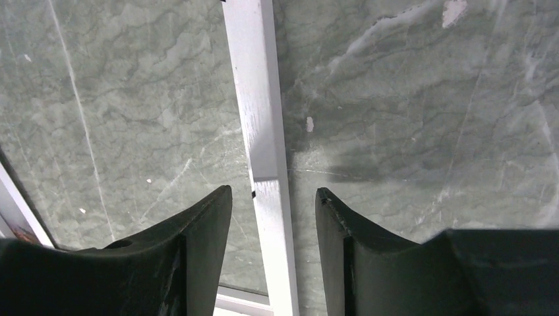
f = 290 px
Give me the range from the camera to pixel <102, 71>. 170 mm
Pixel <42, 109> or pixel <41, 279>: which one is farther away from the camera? pixel <42, 109>
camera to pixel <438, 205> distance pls 147 mm
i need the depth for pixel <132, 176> 209 mm
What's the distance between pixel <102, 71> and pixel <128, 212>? 116 mm
